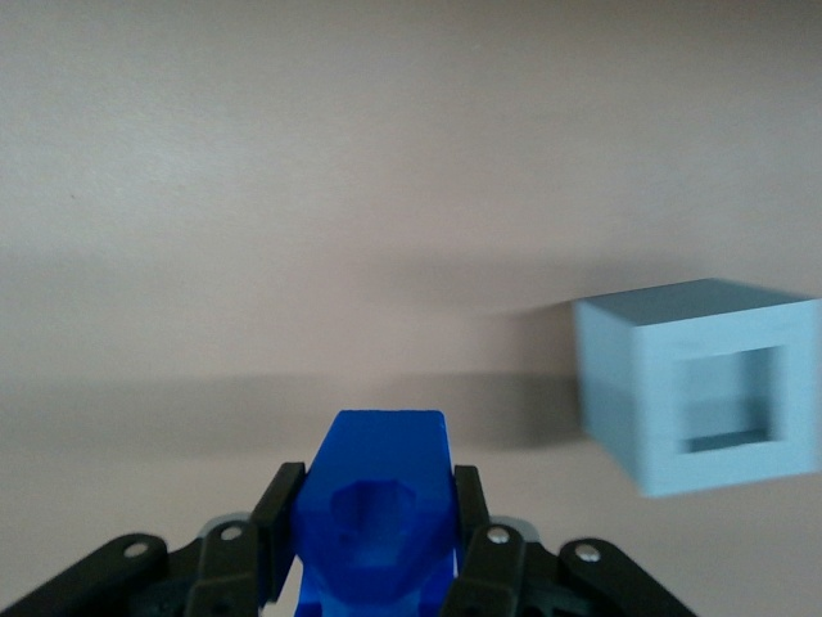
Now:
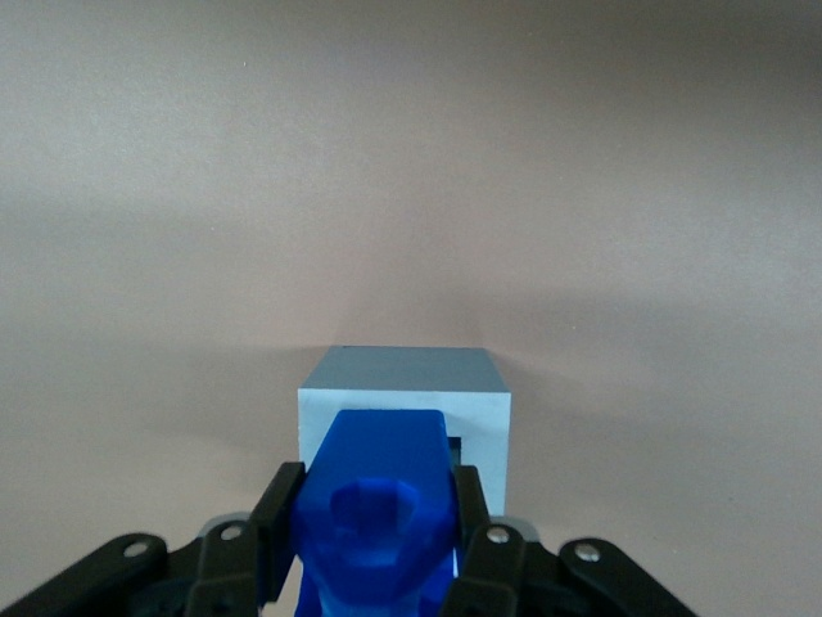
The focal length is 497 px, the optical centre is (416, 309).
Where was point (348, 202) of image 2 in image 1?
[577, 166]
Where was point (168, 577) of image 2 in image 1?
on the gripper
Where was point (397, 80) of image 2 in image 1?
[611, 47]
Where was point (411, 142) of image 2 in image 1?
[628, 102]
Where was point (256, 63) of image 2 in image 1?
[482, 49]
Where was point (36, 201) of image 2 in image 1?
[289, 209]
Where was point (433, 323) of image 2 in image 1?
[660, 265]
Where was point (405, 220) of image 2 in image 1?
[628, 175]
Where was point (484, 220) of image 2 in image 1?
[698, 164]
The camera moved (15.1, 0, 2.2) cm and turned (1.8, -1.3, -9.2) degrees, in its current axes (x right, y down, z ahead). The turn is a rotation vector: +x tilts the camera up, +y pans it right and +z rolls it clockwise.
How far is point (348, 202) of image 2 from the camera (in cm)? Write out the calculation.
Match in image 1: (577, 166)
Lens distortion: small
With the camera's turn undone = (577, 166) rotated by (-1.8, 1.3, 9.2) degrees = (608, 210)
Parallax in x = 608 - 348 = 260 px
Pixels from centre = 608 - 416 = 192 px
Depth = (focal length × move right - pixels from centre × move ahead) / parallax = (497 × 15.1 - 192 × 2.2) / 260 = (7504.7 - 422.4) / 260 = 7082.3 / 260 = 27.2 cm
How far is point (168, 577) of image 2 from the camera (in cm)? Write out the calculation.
Match in image 1: it moves with the camera, so can't triangulate
Depth ≈ 9.9 cm
